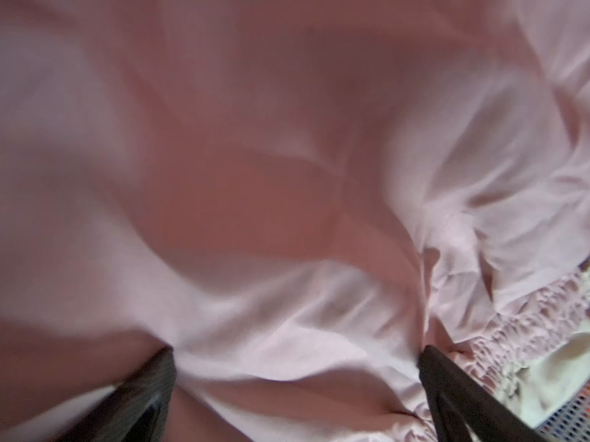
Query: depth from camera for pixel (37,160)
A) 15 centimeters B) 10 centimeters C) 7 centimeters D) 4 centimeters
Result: C
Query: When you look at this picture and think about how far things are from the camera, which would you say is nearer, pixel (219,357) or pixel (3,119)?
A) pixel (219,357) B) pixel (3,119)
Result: B
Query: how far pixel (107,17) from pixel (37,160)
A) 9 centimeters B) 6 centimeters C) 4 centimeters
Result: C
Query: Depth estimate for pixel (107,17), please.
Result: 6 centimeters
